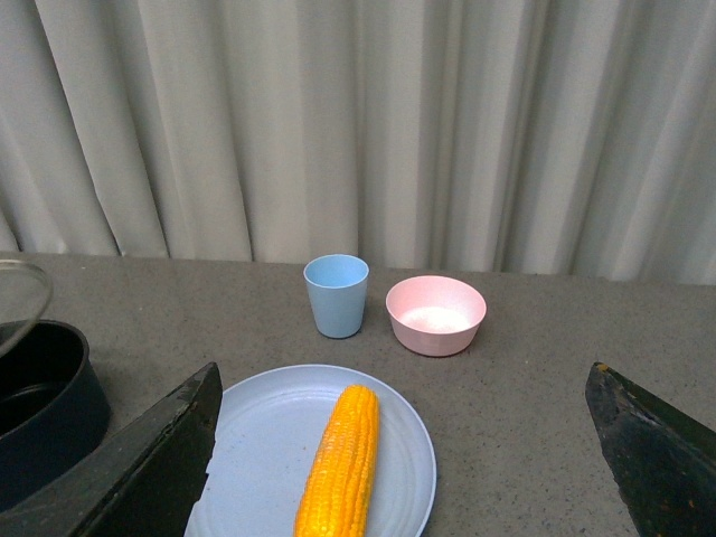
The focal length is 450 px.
**Depth estimate for the spot at pixel (206, 442), please. Answer in a sentence.**
The distance from the camera to the spot at pixel (206, 442) comes out to 91 mm.

**Depth estimate for the spot at pixel (397, 30), please. Answer in a sentence.**
The distance from the camera to the spot at pixel (397, 30) comes out to 541 mm.

**Depth estimate for the spot at pixel (581, 344), please. Answer in a sentence.**
The distance from the camera to the spot at pixel (581, 344) comes out to 534 mm.

